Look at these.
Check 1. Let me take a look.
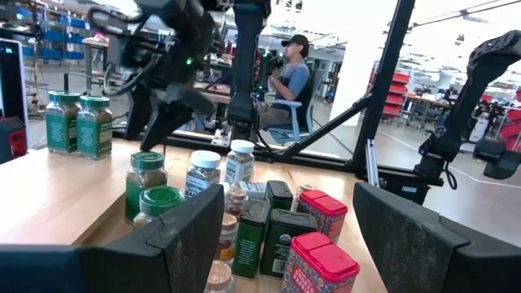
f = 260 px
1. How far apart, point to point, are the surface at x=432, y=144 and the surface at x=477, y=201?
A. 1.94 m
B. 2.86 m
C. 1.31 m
B
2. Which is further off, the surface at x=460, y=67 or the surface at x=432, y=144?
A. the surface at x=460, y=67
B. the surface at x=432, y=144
A
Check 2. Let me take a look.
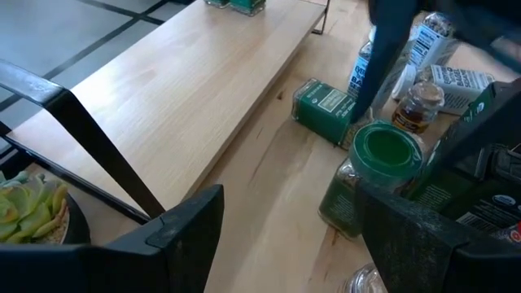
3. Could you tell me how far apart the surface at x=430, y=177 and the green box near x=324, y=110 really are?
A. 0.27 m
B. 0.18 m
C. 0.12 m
C
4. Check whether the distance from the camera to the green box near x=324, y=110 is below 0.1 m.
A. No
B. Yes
A
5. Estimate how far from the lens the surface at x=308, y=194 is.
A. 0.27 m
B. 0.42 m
A
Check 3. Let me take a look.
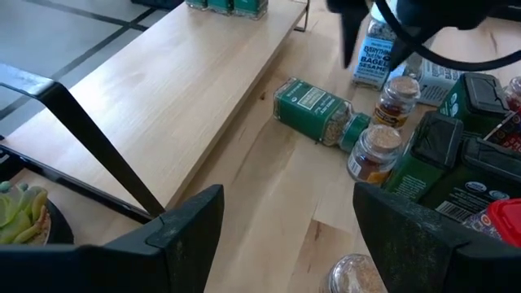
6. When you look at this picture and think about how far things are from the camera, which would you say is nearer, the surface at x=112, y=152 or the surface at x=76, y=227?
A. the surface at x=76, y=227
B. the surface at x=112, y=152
B
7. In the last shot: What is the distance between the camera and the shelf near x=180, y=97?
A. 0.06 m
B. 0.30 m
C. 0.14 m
B
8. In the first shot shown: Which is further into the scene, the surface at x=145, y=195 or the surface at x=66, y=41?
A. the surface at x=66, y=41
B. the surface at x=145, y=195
A
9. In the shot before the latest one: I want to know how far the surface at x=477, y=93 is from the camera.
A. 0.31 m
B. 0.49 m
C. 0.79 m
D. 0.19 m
A
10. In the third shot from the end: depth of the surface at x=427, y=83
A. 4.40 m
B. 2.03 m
A
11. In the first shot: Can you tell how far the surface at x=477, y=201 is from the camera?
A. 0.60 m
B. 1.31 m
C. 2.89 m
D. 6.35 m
C
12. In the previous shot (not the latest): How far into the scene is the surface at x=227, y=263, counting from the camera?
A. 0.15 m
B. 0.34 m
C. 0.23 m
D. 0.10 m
C
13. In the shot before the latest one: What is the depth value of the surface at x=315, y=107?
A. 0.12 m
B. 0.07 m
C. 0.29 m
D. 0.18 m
C
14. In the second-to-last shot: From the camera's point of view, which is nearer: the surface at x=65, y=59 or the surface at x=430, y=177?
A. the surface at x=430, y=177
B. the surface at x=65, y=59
A
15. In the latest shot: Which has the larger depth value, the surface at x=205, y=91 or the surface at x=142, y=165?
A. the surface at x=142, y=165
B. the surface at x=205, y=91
B
